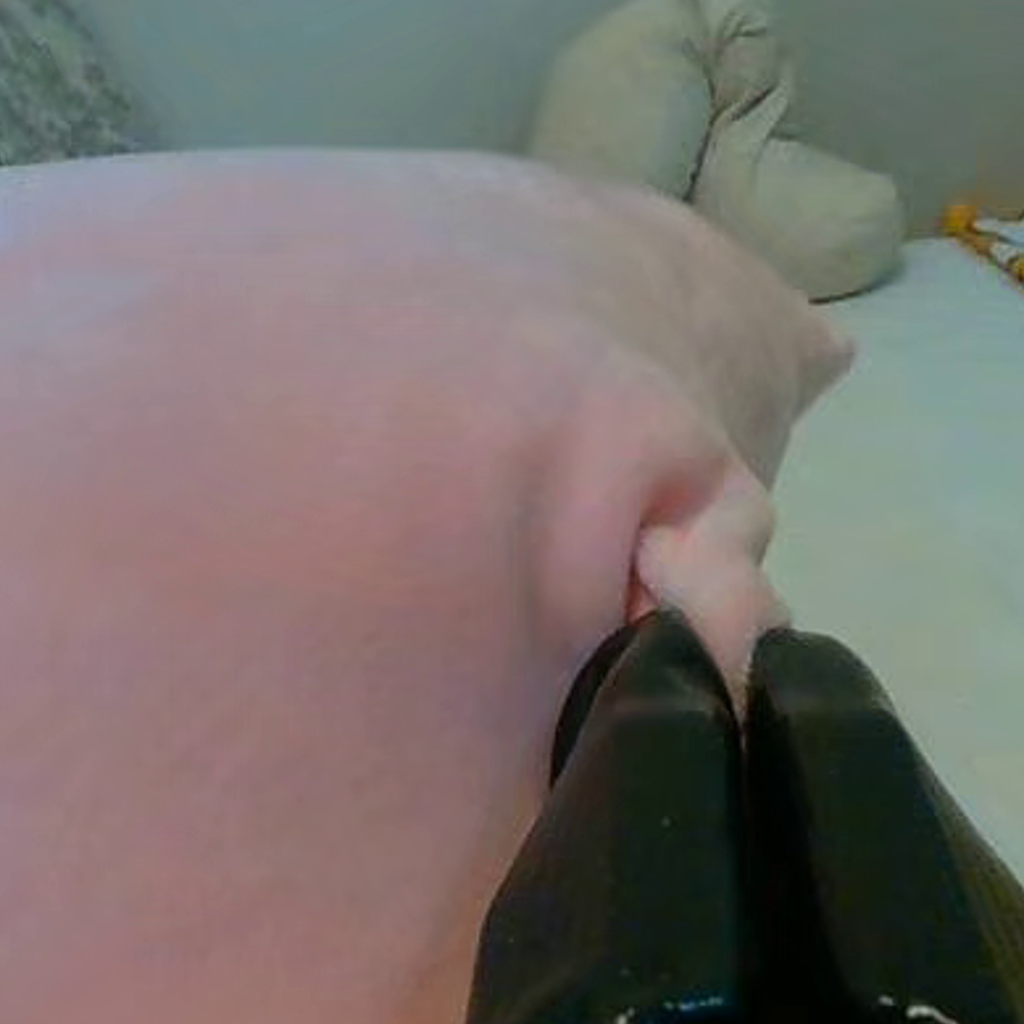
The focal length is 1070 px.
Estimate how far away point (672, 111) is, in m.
0.952
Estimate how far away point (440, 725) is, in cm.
9.8
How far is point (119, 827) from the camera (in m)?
0.087
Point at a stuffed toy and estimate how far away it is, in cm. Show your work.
Position in the image: (706, 122)
Edge pixels: (575, 39), (901, 205)
Span in the image = sqrt((901 - 575)^2 + (205 - 39)^2) = 366 px
Physical span: about 34.2 cm
Depth = focal length * physical span / span in the image = 1070 * 34.2 / 366 = 100.0 cm
